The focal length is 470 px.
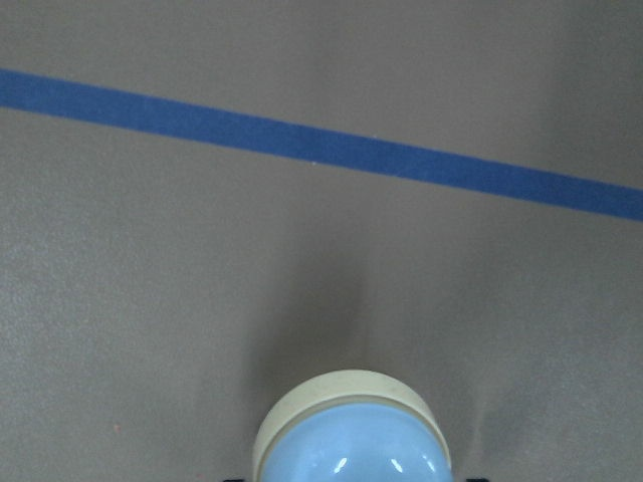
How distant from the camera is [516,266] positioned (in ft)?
0.518

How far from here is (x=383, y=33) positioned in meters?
0.138

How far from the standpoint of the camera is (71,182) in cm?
14.0

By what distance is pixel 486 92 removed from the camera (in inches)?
5.67

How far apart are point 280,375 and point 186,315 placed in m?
0.038

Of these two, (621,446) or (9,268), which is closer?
(9,268)

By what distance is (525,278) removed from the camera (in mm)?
159

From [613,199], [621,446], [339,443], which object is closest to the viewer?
[339,443]

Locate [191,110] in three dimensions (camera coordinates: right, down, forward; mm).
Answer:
(-38, -39, 138)

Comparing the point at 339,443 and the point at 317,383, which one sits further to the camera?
the point at 317,383

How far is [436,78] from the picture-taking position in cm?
14.2

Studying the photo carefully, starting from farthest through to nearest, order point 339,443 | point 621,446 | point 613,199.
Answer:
point 621,446 → point 613,199 → point 339,443

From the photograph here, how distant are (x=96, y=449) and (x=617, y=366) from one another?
0.187 meters

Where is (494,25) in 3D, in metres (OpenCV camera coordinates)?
(0.052, -0.065, 0.140)

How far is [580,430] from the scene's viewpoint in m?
0.175

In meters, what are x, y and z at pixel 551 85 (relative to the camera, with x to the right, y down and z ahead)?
(0.072, -0.049, 0.145)

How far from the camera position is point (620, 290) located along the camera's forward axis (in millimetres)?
163

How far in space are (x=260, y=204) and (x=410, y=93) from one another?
57 mm

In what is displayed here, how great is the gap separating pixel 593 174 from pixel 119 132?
150 mm

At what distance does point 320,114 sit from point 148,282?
7.6cm

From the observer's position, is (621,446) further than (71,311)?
Yes

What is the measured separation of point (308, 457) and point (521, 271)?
0.301 feet

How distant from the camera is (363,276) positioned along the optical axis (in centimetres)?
15.4
